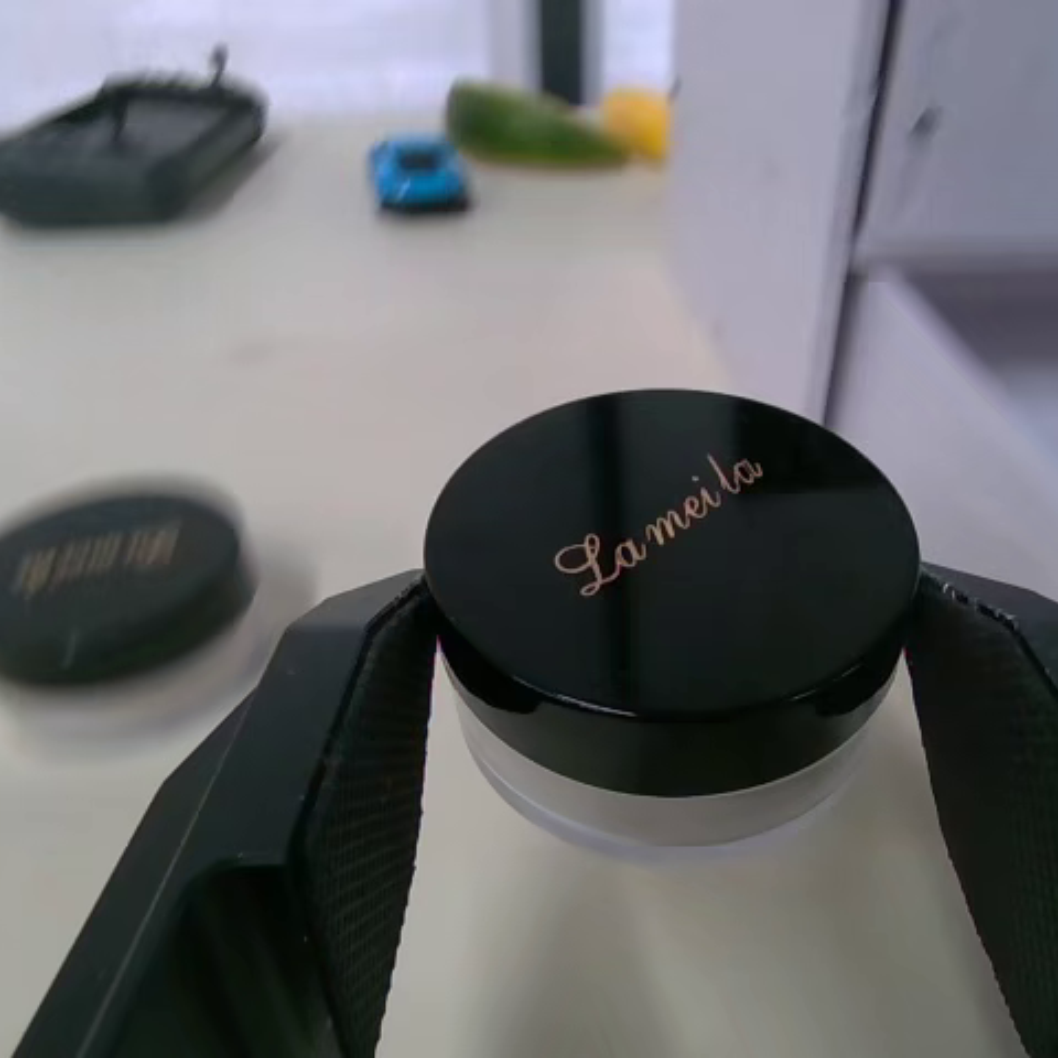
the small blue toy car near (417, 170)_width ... 4.6 cm
